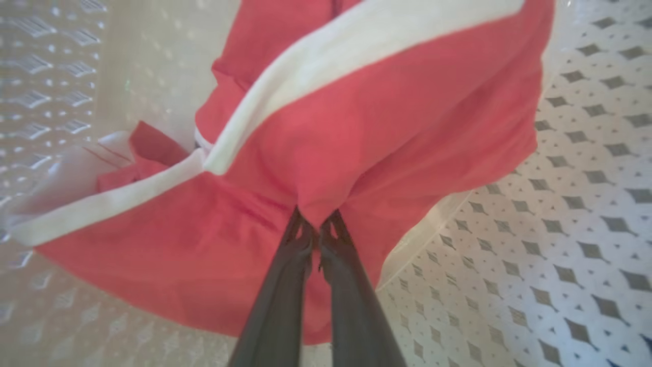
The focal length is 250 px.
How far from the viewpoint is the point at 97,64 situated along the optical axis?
9.5cm

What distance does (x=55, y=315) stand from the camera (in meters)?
0.102

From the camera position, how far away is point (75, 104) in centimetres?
9.5

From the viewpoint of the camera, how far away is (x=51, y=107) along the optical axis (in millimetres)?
87

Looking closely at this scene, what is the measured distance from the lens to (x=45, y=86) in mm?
82

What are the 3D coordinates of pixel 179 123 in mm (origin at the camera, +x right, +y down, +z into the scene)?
(-72, -27, 124)

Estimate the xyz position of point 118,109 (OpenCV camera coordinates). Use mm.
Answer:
(-93, -31, 111)

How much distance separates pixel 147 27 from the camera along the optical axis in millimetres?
99

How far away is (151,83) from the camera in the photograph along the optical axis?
111 mm

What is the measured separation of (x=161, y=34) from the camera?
0.103 m

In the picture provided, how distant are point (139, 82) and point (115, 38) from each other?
1.9 cm

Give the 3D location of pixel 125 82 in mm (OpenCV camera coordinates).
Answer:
(-87, -41, 106)

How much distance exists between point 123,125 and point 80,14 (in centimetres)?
4.9

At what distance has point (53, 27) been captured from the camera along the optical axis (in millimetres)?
74
